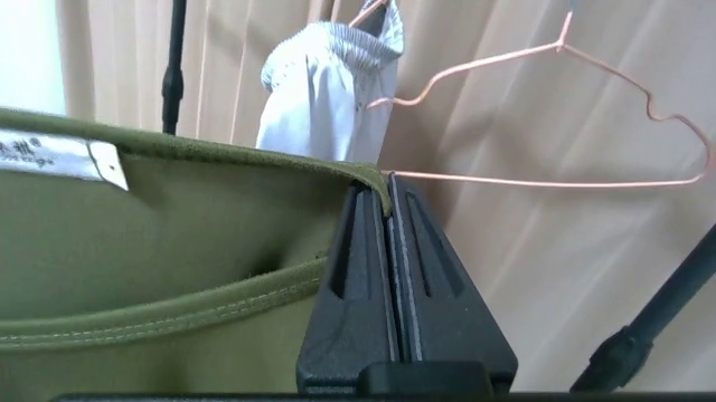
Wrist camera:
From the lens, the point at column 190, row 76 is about 82.4 cm away.
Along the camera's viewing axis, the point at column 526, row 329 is 63.0 cm out.
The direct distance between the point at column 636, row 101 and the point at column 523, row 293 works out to 32.7 cm.
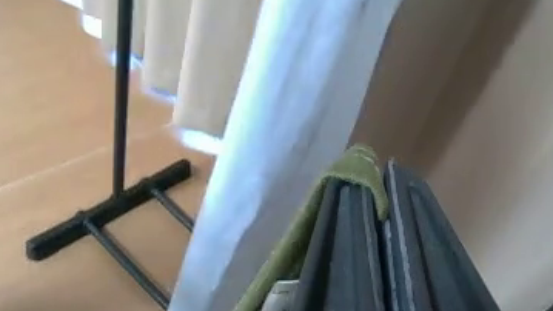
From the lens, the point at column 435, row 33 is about 69.8 cm away.
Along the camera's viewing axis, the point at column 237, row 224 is 47.0 cm out.
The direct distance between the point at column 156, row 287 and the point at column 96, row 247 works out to 15.4 cm.
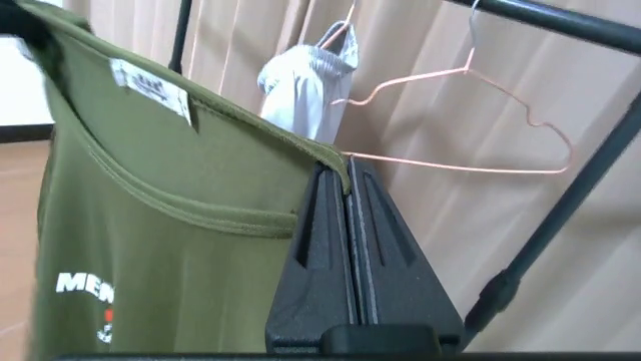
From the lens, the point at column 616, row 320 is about 56.3 cm away.
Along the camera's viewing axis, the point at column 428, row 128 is 64.7 cm out.
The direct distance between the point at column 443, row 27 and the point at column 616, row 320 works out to 59.2 cm.
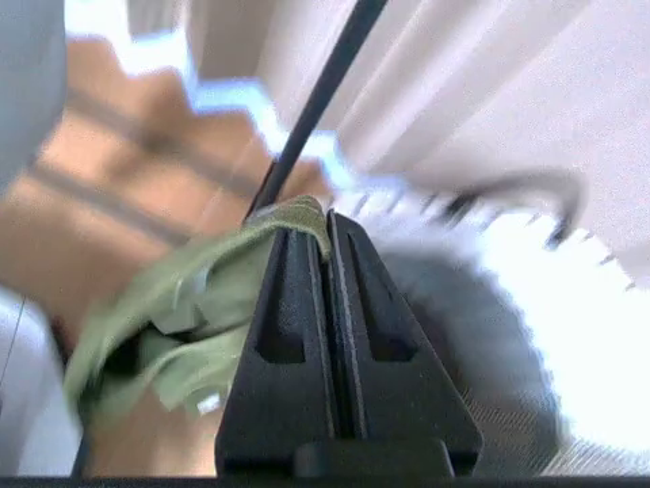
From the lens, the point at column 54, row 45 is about 47.4 cm away.
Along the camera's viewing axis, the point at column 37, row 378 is 47.0 cm out.
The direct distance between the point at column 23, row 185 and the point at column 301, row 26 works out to 54.2 cm.
